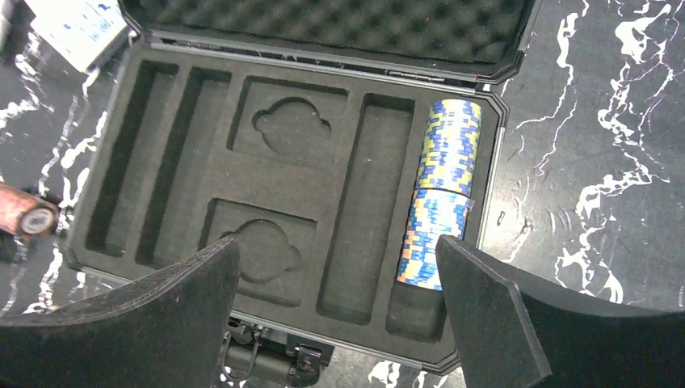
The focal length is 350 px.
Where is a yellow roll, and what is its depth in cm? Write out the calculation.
Position in the image: (449, 145)
Endpoints: (443, 189), (457, 99)
Span in pixels = √((457 − 443)² + (189 − 99)²) = 91 px
Actual span ≈ 6.5 cm
Depth = focal length × actual span / span in pixels = 350 × 6.5 / 91 = 25.0 cm
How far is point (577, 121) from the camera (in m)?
0.300
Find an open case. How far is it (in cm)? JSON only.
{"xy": [210, 174], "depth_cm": 28.3}
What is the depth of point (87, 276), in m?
0.347
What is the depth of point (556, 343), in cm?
6.6
